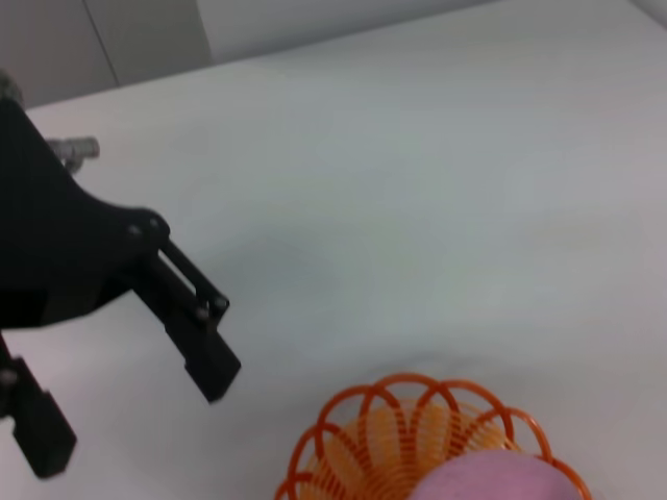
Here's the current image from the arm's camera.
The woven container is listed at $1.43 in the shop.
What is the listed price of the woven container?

$1.43

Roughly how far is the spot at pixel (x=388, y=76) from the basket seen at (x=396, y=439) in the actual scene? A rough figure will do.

Around 0.36 m.

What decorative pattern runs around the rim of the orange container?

Overlapping open loops

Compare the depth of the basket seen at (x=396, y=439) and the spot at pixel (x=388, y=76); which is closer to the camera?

I'd say the basket seen at (x=396, y=439).

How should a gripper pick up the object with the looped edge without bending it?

Grip its rim gently

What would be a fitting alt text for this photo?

A black robot gripper hovers over a white surface near an orange basket holding something pink.

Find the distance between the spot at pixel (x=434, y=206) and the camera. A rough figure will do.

Roughly 0.43 m from the viewpoint.

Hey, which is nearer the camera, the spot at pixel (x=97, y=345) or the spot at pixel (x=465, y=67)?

The spot at pixel (x=97, y=345), I think.

